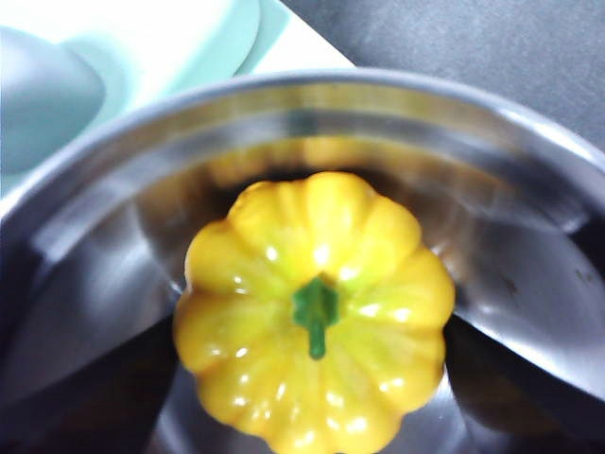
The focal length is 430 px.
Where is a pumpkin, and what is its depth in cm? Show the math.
Pixel: (314, 310)
Edges: (185, 292), (441, 333)
Span in pixels = √((441 - 185)² + (333 - 292)²) = 259 px
True span ≈ 6.4 cm
Distance from the camera = focal length × true span / span in pixels = 430 × 6.4 / 259 = 10.6 cm
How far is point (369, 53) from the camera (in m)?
0.21
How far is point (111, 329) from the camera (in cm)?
12.2
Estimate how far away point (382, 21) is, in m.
0.21
